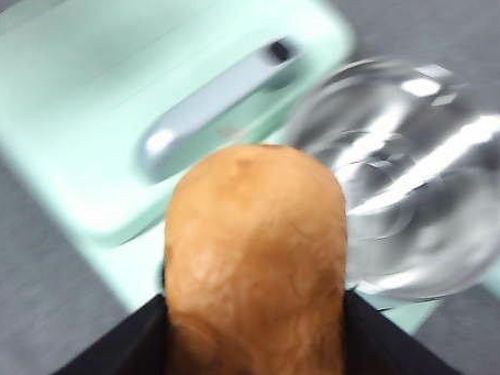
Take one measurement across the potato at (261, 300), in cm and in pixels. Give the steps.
Physical span ≈ 4.1 cm
Opposite edges: (166, 300), (343, 300)
Span in pixels = 343 - 166 = 177 px
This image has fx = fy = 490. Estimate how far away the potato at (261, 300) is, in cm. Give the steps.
Distance = focal length × physical span / span in pixels = 490 × 4.1 / 177 = 11.4 cm
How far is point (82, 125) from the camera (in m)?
0.33
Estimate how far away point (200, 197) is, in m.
0.12
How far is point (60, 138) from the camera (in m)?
0.32
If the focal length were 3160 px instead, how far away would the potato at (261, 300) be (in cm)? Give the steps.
Distance = focal length × physical span / span in pixels = 3160 × 4.1 / 177 = 73.2 cm
